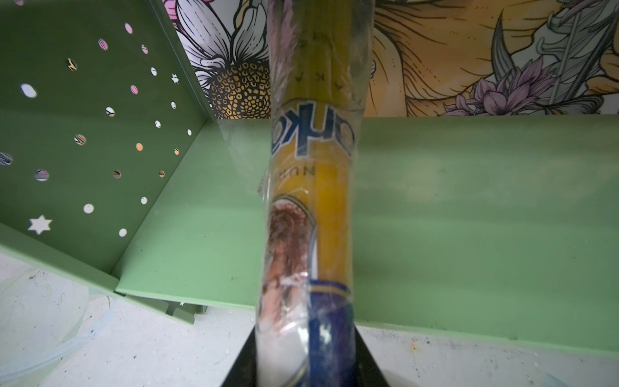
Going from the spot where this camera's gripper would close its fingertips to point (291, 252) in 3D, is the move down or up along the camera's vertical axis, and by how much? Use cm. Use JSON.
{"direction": "up", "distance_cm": 3.7}

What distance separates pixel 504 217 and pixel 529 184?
0.138 feet

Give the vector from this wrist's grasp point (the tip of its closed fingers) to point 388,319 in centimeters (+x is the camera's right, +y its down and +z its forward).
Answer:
(5.1, 1.2, 3.2)

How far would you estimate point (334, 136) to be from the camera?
80mm

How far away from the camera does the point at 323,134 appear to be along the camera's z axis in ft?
0.262

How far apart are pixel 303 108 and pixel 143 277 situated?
159mm

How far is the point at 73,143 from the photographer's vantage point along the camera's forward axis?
0.447 ft

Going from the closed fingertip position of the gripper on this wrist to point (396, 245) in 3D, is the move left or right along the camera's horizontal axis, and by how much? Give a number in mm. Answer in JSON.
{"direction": "right", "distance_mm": 66}

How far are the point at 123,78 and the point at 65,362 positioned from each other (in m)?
0.301

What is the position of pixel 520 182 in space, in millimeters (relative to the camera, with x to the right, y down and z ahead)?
(171, -17, 171)

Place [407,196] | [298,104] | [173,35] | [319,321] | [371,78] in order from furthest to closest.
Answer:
[371,78] → [173,35] → [407,196] → [298,104] → [319,321]

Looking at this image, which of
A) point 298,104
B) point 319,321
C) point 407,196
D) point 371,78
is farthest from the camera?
point 371,78

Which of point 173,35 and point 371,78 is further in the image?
point 371,78

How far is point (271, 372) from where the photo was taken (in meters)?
0.061

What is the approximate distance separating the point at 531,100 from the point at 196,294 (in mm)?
408

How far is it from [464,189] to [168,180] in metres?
0.261

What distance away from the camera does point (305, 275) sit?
0.066 metres

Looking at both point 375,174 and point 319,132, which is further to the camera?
point 375,174

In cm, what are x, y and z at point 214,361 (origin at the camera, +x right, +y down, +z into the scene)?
(-9.5, 15.6, 23.1)

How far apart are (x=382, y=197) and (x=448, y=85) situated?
18.9 cm

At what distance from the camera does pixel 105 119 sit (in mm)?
154

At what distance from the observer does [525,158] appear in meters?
0.184

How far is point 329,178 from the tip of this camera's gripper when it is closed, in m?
0.063

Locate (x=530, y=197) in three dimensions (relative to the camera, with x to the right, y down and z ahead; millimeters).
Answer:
(170, -5, 162)

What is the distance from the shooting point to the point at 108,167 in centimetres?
15.6

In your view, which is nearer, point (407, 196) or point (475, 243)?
point (475, 243)

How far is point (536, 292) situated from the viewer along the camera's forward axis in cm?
12.7
